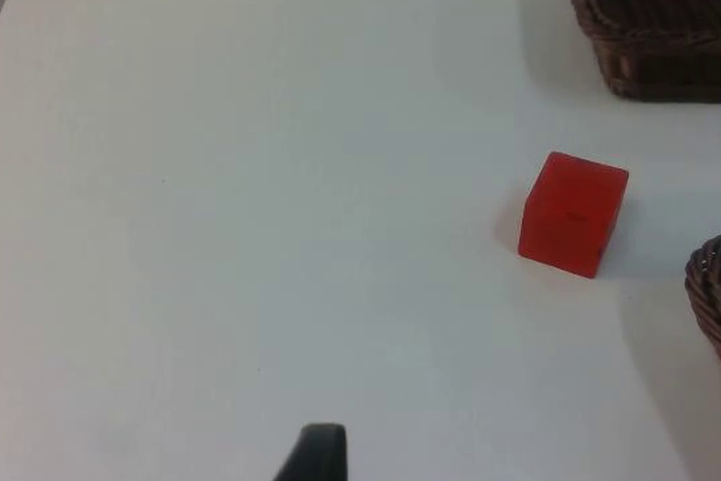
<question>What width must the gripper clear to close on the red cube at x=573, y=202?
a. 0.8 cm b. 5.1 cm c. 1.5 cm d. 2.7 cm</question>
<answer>b</answer>
